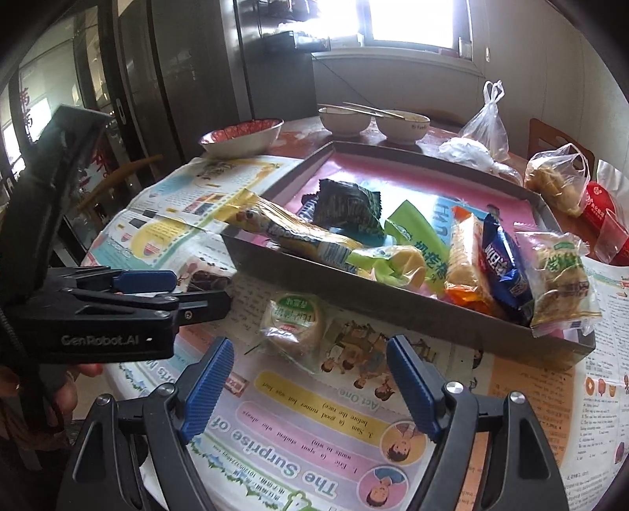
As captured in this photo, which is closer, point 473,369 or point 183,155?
point 473,369

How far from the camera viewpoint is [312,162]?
10.55 inches

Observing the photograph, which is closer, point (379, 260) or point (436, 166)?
point (379, 260)

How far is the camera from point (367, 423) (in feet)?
0.370

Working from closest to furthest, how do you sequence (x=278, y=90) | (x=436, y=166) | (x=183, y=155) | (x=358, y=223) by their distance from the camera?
(x=358, y=223), (x=436, y=166), (x=278, y=90), (x=183, y=155)

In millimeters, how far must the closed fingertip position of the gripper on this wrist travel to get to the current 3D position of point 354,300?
39

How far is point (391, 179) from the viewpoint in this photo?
0.266 m

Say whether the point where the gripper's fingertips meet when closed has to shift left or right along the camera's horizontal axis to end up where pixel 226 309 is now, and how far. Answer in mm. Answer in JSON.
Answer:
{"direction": "left", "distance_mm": 57}

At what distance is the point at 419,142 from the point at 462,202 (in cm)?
27.9

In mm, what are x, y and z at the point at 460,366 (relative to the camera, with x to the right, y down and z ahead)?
(96, 59, 126)

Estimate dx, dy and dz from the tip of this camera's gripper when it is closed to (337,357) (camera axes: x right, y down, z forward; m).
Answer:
(0.014, 0.014, 0.013)

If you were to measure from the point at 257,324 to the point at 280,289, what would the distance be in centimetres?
3.3

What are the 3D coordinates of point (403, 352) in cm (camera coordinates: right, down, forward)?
(4.1, 3.4, 9.8)

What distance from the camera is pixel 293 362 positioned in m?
0.143

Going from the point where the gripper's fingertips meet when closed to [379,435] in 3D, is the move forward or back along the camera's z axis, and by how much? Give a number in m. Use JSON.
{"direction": "back", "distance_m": 0.022}

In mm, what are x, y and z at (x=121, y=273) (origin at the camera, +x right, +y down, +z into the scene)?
(-149, -1, 145)

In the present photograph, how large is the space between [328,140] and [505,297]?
0.444 meters

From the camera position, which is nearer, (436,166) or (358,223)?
(358,223)

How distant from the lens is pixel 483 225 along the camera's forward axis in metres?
0.137

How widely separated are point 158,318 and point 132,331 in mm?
13

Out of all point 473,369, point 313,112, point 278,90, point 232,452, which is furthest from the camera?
point 313,112

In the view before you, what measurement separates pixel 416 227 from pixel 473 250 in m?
0.050

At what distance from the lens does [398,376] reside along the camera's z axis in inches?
3.88

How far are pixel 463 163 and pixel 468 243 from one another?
26.0 cm

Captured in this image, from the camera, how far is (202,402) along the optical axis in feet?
0.245

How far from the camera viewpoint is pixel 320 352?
14.6 cm

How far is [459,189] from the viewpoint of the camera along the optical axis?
245mm
